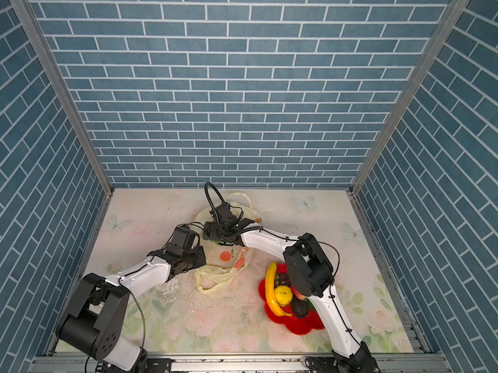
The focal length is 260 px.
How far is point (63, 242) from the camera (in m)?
0.918
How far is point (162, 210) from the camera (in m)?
1.156
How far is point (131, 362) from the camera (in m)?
0.624
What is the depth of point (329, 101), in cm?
94.4
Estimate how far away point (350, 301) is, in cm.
89.6
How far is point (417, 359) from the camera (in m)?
0.791
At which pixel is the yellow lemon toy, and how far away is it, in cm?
(283, 294), 84.4 cm
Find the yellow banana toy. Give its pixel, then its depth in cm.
(270, 277), 87.2 cm
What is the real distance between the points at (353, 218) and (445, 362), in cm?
57.3
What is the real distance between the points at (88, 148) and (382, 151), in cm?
121.6
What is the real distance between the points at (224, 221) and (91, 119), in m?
0.662
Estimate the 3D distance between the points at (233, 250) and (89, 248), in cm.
60.7
